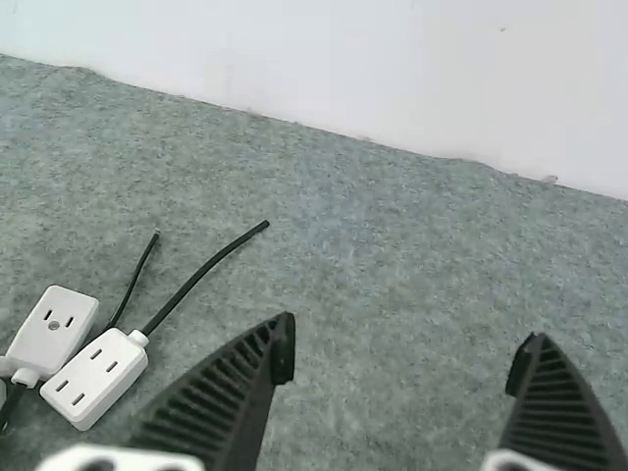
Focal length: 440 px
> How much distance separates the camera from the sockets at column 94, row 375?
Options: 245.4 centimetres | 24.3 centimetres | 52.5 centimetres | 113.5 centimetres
24.3 centimetres
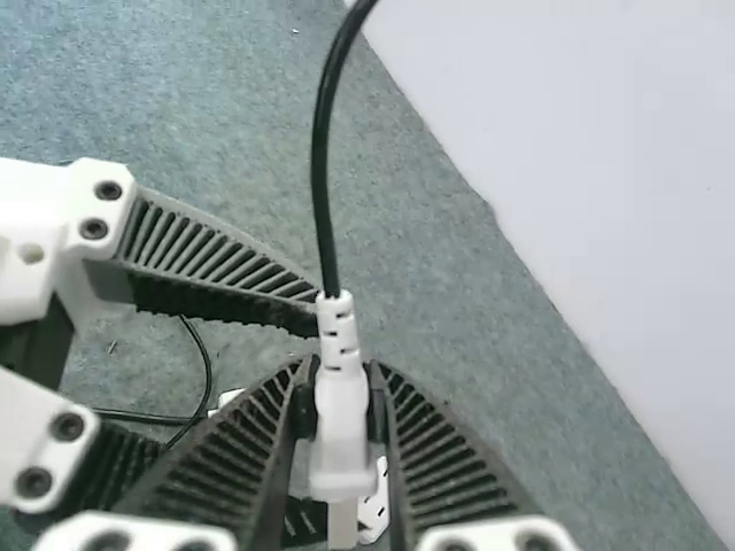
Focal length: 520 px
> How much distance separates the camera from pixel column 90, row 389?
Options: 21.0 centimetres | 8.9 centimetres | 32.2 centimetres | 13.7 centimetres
32.2 centimetres
